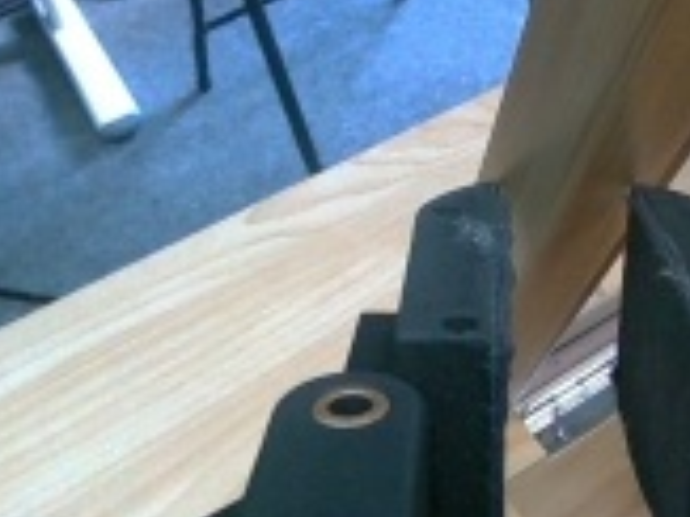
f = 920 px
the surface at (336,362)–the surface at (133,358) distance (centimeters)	8
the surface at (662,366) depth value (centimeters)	9
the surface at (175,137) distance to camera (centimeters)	149
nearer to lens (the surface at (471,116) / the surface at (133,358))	surface at (133,358)
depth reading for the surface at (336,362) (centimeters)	35
